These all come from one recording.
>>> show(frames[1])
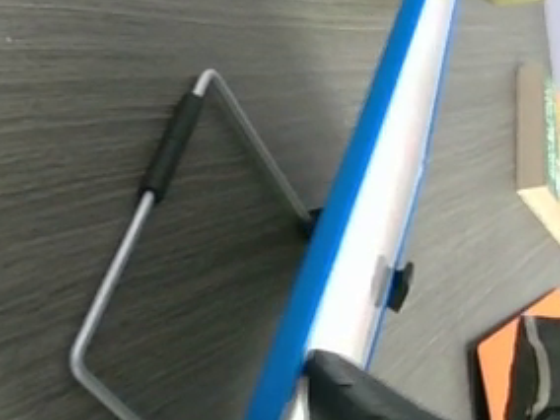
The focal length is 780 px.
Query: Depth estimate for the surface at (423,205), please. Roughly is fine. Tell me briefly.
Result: The depth of the surface at (423,205) is 56 cm.
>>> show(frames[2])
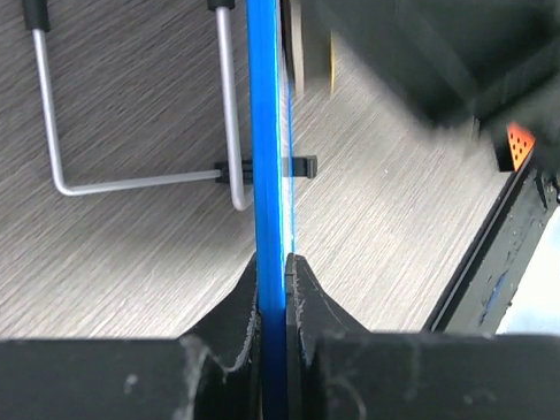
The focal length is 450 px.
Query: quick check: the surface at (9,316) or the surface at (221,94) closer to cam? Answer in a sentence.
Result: The surface at (9,316) and the surface at (221,94) differ in depth, and the closer of them is the surface at (9,316).
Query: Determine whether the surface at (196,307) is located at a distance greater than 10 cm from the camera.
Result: Yes.
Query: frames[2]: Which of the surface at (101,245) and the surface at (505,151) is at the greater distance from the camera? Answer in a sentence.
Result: Given the surface at (101,245) and the surface at (505,151), the farther one from the lens is the surface at (505,151).
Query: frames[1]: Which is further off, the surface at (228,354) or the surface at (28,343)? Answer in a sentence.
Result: Of the pair the surface at (228,354) and the surface at (28,343), the one farther out is the surface at (228,354).
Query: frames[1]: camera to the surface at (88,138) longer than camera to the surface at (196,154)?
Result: No.
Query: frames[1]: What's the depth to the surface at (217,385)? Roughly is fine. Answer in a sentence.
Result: The surface at (217,385) has a depth from the camera of 32 cm.
